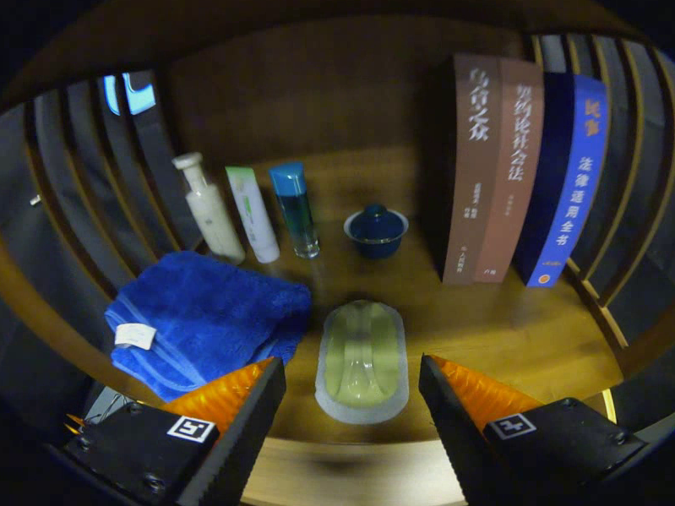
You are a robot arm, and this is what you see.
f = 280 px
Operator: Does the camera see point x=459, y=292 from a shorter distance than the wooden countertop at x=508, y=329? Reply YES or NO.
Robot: NO
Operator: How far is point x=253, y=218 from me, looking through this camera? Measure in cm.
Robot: 32.0 cm
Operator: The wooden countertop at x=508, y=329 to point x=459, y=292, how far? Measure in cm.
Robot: 7.1 cm
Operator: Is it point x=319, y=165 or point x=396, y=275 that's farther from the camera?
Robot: Point x=319, y=165
